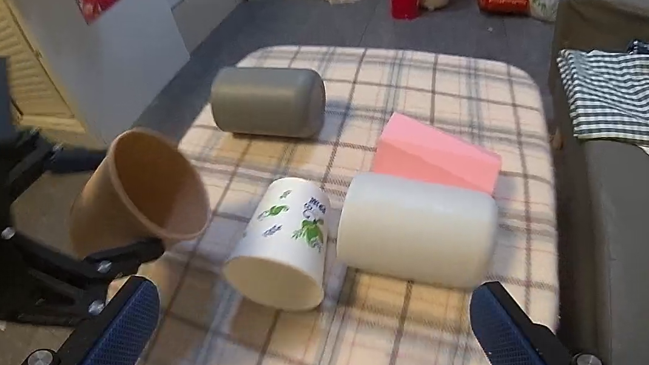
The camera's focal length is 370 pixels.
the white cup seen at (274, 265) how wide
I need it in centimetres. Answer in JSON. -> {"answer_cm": 6.0}
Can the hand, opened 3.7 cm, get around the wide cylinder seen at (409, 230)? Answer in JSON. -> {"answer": false}
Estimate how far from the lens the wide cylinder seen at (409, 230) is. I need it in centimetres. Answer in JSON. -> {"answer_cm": 22.8}
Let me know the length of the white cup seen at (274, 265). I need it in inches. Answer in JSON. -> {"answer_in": 3.8}
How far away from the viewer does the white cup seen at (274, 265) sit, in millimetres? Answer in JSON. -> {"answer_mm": 229}
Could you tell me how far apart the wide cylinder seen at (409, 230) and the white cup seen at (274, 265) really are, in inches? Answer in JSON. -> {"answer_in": 3.4}
